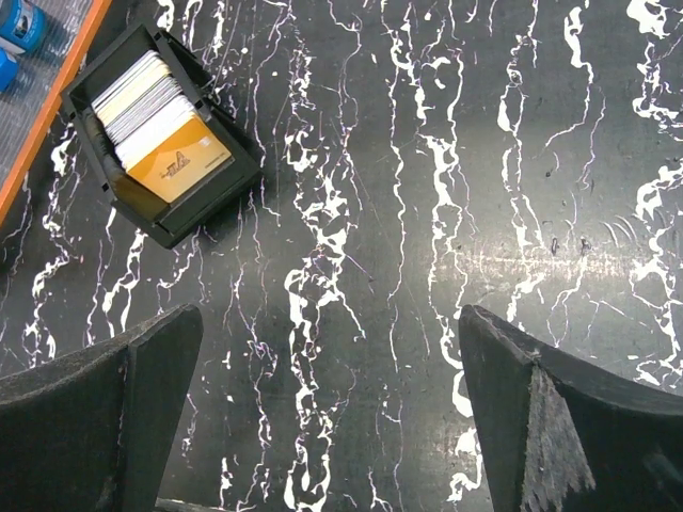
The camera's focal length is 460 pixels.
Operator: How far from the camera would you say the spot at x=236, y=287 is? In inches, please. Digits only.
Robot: 17.3
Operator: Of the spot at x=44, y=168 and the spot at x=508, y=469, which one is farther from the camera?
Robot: spot at x=44, y=168
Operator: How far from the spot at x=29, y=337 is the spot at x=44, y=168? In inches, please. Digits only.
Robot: 7.8
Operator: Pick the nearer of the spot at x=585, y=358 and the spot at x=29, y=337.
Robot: spot at x=585, y=358
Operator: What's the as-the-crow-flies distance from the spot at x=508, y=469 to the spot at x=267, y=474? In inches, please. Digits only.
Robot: 13.6
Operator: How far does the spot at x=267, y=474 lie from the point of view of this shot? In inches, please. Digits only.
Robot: 15.8
